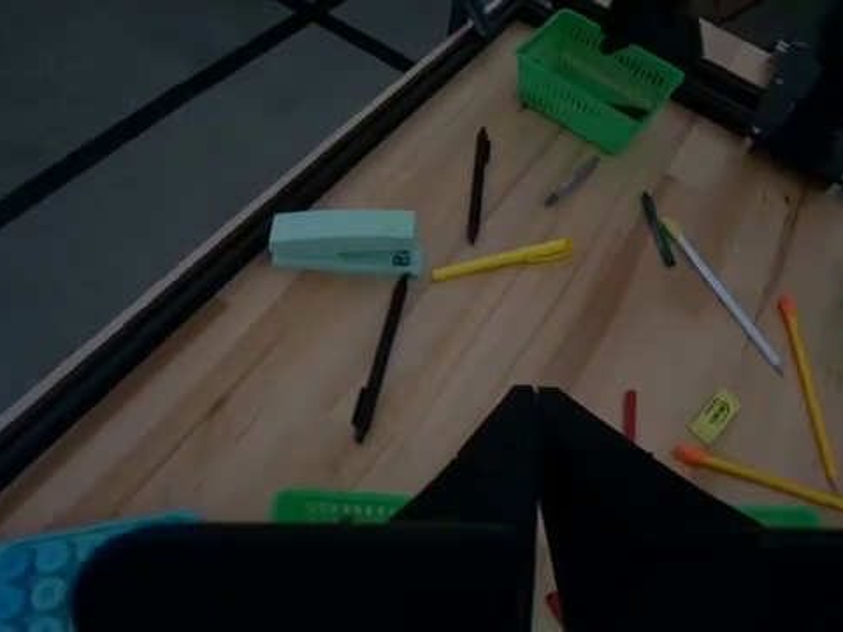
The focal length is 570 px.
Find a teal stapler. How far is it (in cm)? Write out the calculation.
Location: (357, 243)
Edges: (271, 237), (418, 244)
Apparent size = sqrt((418 - 271)^2 + (244 - 237)^2) = 147 px
Physical size: about 11.3 cm
Depth = focal length * physical size / apparent size = 570 * 11.3 / 147 = 43.8 cm
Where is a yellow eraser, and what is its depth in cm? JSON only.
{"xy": [720, 411], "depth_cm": 46.3}
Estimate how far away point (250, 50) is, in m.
1.789
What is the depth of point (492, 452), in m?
0.076
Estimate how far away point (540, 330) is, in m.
0.476
